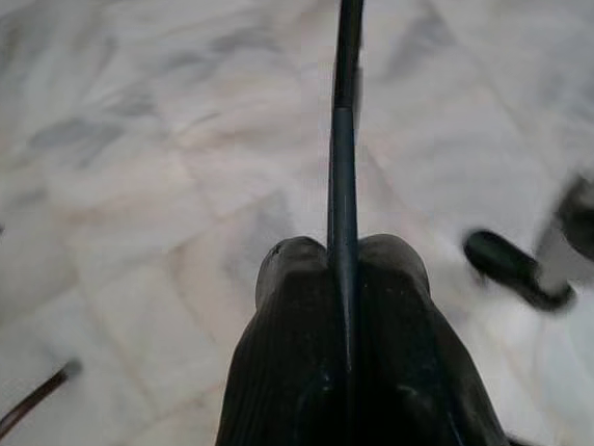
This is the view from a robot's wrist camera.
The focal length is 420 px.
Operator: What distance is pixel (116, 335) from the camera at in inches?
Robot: 30.9 in
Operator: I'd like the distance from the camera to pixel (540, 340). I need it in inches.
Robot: 26.2 in
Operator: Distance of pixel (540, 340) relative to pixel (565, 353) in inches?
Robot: 1.6 in
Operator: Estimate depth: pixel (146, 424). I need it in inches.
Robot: 29.2 in
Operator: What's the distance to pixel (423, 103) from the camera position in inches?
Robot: 32.3 in
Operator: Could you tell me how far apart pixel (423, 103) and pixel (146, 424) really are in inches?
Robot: 31.0 in
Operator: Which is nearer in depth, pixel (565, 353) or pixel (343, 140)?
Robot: pixel (343, 140)
